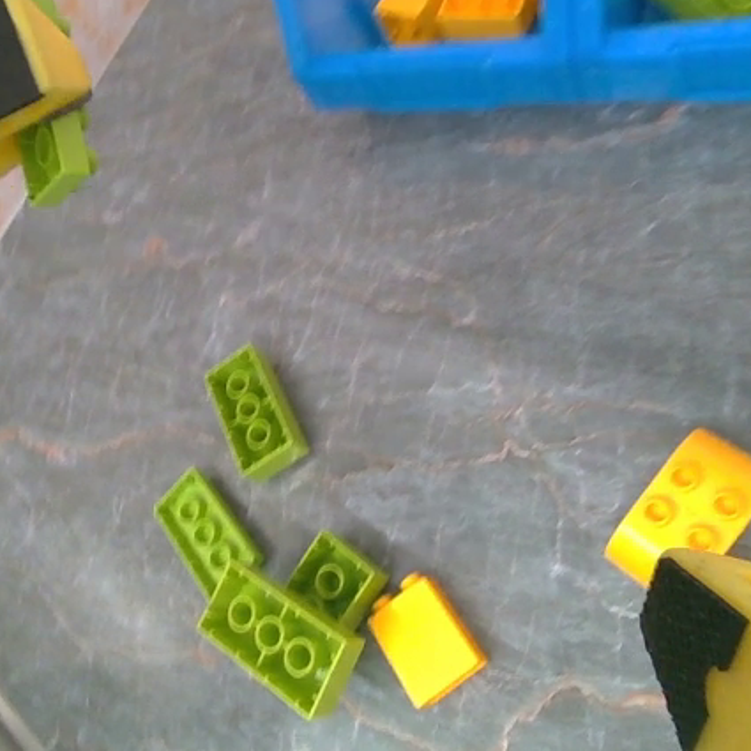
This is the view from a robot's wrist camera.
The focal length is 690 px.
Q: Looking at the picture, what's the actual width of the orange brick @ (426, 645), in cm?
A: The orange brick @ (426, 645) is roughly 3.4 centimeters across.
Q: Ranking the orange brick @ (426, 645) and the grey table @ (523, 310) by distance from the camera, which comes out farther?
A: From the camera's viewpoint, the farther of the orange brick @ (426, 645) and the grey table @ (523, 310) is the grey table.
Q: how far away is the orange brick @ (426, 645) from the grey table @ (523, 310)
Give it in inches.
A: Between the grey table @ (523, 310) and the orange brick @ (426, 645), the distance is 6.1 inches.
